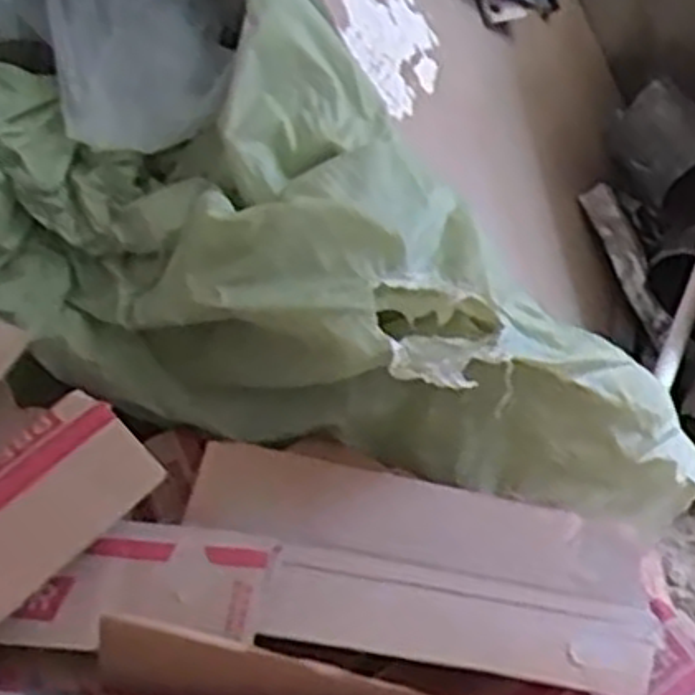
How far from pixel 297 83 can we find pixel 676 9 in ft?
2.484

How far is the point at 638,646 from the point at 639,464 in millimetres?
174

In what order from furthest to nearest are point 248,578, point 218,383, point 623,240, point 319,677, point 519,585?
1. point 623,240
2. point 218,383
3. point 519,585
4. point 248,578
5. point 319,677

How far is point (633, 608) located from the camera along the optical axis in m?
0.619

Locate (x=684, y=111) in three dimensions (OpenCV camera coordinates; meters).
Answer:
(0.338, -0.237, 1.063)

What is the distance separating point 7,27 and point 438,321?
15.45 inches

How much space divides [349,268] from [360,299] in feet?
0.069

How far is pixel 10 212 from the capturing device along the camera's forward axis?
30.30 inches

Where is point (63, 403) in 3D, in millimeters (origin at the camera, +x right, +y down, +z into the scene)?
(-156, 31, 615)

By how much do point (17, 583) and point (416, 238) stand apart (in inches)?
11.61

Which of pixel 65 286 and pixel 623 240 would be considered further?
pixel 623 240

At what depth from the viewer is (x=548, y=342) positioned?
0.648m

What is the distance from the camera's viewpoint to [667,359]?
0.922m

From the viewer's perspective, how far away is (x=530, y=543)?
2.136ft

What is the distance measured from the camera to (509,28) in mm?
1054

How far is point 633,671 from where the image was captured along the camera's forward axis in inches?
21.99

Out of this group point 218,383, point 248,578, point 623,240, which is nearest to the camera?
point 248,578

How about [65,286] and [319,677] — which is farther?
[65,286]

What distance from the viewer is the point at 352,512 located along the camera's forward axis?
2.164 ft

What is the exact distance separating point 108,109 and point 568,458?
0.394 metres

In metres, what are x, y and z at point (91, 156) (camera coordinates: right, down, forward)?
(-0.178, -0.134, 0.772)

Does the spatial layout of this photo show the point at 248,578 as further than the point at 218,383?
No

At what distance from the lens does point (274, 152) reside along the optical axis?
721 millimetres
